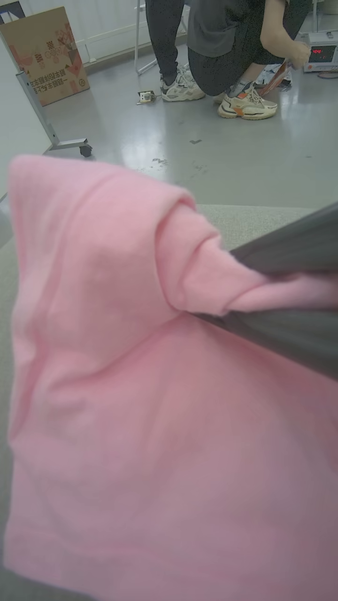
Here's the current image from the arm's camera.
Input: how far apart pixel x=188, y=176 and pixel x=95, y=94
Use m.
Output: I'd say 1.25 m.
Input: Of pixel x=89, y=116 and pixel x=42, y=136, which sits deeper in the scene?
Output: Pixel x=89, y=116 is further away.
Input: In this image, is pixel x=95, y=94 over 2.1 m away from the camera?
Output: no
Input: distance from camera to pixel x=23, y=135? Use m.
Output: Estimated at 0.95 m.
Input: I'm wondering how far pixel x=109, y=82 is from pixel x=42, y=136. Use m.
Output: Straight line: 0.99 m.
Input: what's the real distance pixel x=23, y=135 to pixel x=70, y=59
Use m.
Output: It comes to 1.09 m.
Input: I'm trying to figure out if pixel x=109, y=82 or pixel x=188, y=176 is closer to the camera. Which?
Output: The closer one is pixel x=188, y=176.
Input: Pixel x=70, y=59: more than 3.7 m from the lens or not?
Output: no
